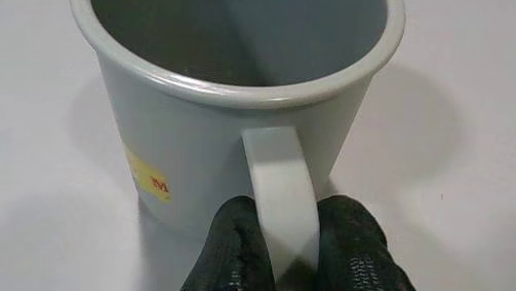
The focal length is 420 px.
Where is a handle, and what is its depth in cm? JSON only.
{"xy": [283, 191], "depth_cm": 7.9}
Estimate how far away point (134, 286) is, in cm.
15.5
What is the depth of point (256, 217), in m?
0.076
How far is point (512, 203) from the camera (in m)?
0.191
